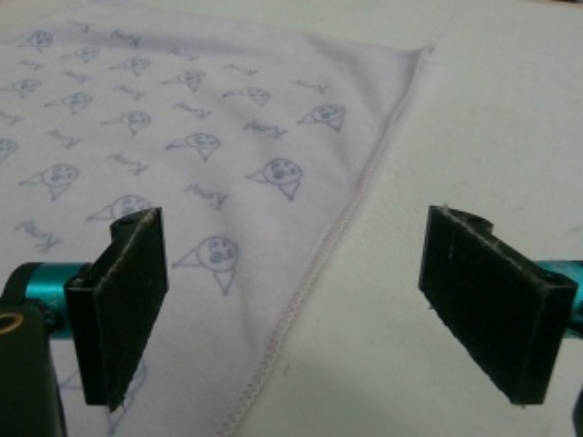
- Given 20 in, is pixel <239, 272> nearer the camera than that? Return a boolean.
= True
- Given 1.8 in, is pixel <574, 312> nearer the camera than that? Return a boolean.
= False
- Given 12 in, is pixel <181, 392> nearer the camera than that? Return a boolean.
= True
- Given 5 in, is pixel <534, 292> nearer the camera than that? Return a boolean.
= True
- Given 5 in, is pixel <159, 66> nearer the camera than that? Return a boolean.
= False
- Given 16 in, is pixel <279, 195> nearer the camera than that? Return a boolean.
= True
